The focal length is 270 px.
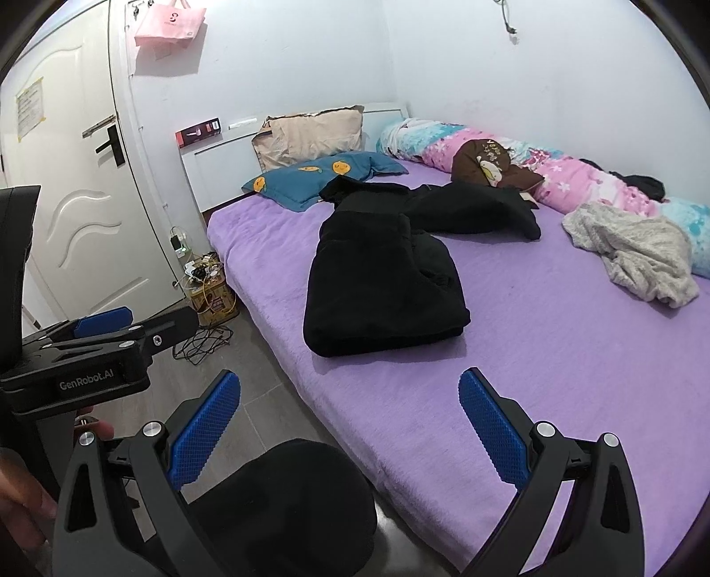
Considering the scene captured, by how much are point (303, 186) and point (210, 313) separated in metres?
0.714

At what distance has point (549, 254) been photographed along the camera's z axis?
1.696 feet

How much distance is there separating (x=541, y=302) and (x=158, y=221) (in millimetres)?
1592

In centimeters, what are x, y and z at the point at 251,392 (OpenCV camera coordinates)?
(-32.9, 32.3, 84.6)

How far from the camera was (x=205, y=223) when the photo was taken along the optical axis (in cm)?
127.2

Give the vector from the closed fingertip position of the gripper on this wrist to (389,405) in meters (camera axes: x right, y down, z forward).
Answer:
(0.050, 0.102, 0.198)

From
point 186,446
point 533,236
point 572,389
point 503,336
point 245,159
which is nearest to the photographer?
point 186,446

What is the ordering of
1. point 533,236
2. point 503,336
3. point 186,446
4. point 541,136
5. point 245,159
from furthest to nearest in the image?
point 245,159
point 541,136
point 533,236
point 503,336
point 186,446

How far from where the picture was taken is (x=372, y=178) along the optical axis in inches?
48.02

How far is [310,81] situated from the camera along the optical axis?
1250 mm

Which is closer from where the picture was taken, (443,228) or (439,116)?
(443,228)

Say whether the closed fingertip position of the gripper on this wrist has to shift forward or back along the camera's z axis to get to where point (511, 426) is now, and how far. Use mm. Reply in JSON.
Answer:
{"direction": "back", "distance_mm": 60}

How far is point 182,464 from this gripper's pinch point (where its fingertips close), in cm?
8.8

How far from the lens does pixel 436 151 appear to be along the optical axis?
1.132 m

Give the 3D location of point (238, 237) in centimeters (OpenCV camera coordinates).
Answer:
(-37.1, -20.0, 85.6)

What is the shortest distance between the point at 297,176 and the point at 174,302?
1019 millimetres

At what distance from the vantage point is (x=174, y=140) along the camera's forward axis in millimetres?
990

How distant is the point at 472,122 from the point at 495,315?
1.306 meters

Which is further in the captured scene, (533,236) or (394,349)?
(533,236)

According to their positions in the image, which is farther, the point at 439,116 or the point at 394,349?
the point at 439,116

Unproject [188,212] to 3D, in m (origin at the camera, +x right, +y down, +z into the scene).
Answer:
(-0.857, -0.449, 1.229)

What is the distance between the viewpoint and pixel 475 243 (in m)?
0.579

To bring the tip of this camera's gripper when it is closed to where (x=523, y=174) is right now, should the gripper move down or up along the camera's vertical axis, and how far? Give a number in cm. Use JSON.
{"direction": "up", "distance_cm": 46.1}

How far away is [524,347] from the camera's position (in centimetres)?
35.5

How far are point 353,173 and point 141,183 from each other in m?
1.086

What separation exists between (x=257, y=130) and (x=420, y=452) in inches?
60.25

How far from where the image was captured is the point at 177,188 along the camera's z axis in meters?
1.131
